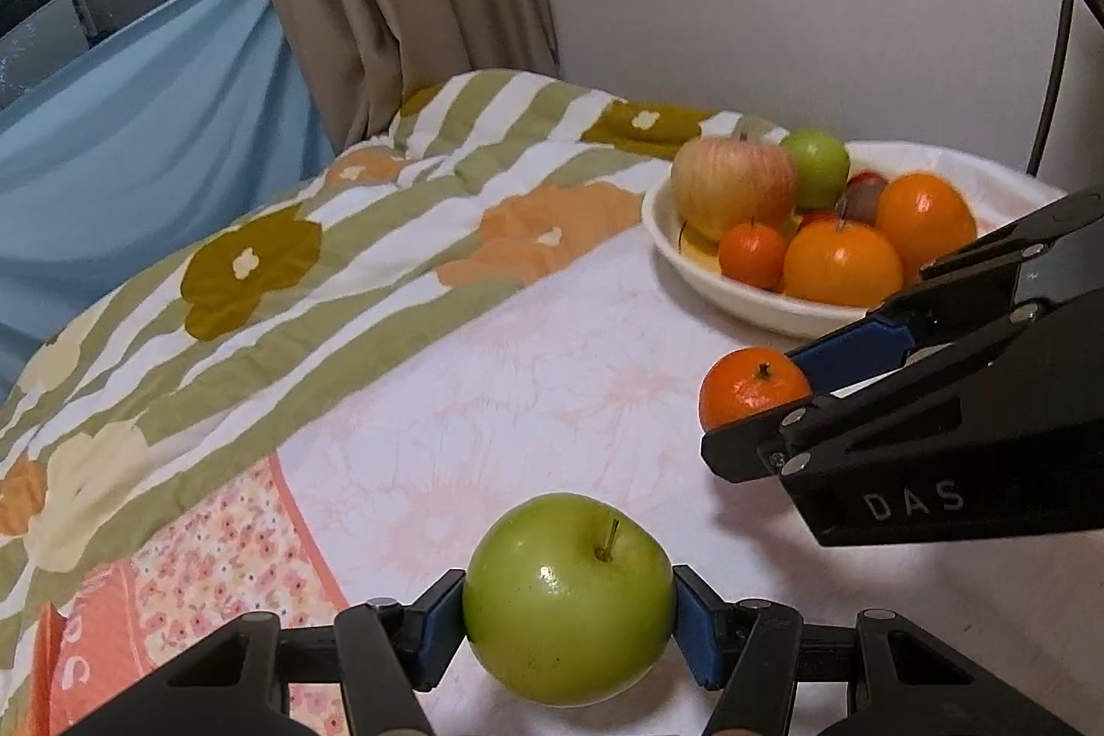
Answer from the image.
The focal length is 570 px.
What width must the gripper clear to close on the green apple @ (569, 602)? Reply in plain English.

The real-world width of the green apple @ (569, 602) is close to 5.0 centimetres.

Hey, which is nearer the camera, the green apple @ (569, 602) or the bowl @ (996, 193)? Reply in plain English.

Weighing the green apple @ (569, 602) against the bowl @ (996, 193) for camera distance, the nearer is the green apple.

